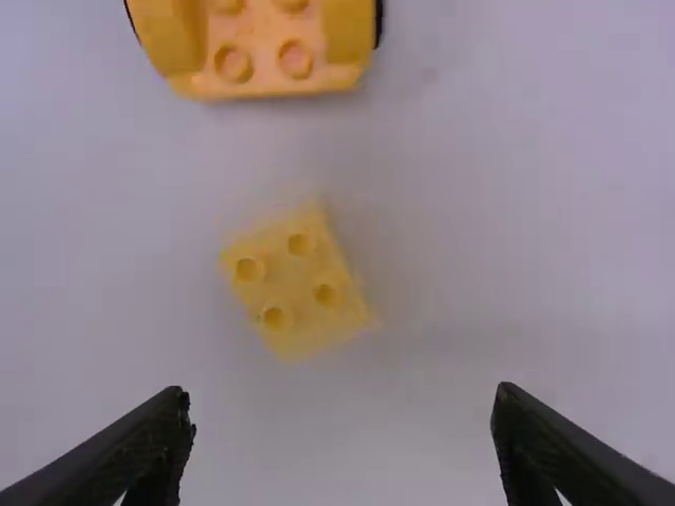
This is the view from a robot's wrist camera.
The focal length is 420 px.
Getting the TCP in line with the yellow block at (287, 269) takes 15 mm left and 20 mm up.
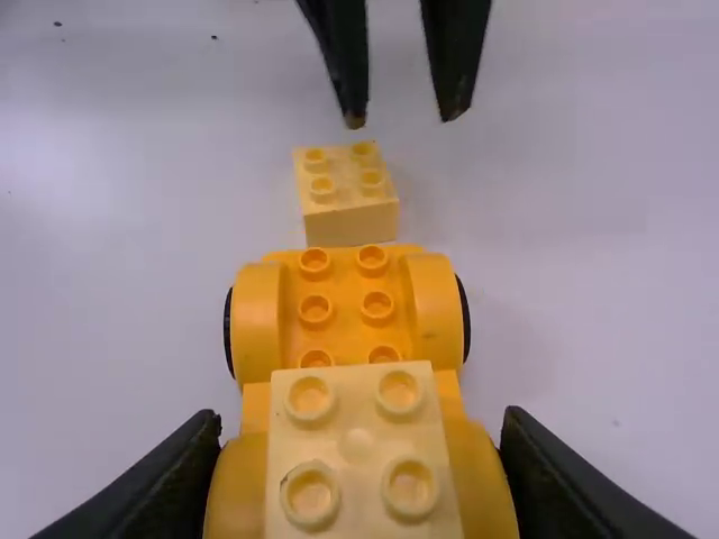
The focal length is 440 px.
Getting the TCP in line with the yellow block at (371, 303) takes 2 mm right and 14 mm up.
